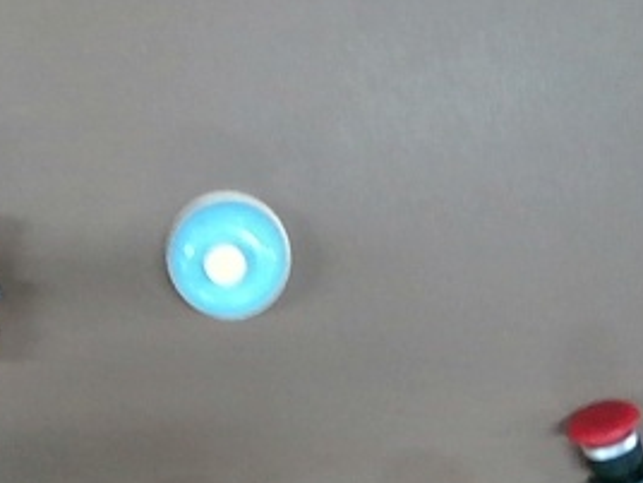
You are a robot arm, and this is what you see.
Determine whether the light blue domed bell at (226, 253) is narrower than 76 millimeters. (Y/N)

Y.

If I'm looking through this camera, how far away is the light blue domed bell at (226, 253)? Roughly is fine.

448 millimeters.

